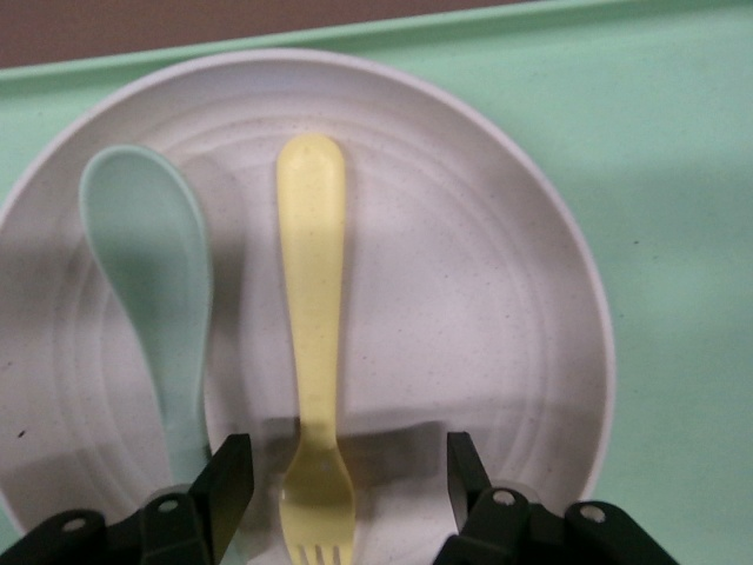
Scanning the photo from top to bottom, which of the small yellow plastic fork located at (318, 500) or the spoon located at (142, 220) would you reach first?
the spoon
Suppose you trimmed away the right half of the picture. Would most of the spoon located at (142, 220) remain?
yes
